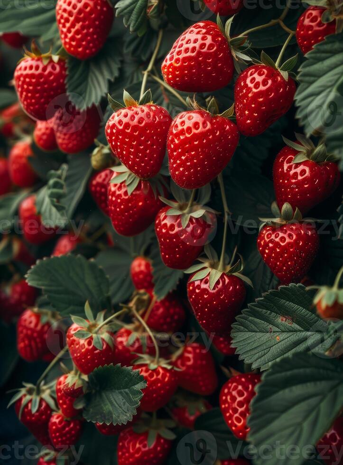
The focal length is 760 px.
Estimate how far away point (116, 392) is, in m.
0.388
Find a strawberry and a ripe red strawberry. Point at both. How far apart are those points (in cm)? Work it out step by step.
Strawberry: pixel (139, 135), depth ≈ 36.7 cm
Ripe red strawberry: pixel (288, 246), depth ≈ 35.9 cm
Offset across the image ≈ 8.9 cm
Depth offset = 36.7 − 35.9 = 0.8 cm
Distance = √(offset across the image² + depth offset²) = √(8.9² + 0.8²) = 8.9 cm
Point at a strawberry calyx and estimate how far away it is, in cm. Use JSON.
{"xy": [216, 267], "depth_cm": 38.4}
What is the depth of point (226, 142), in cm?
35.8
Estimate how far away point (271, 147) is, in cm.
39.3
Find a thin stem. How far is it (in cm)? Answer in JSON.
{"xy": [151, 62], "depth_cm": 39.7}
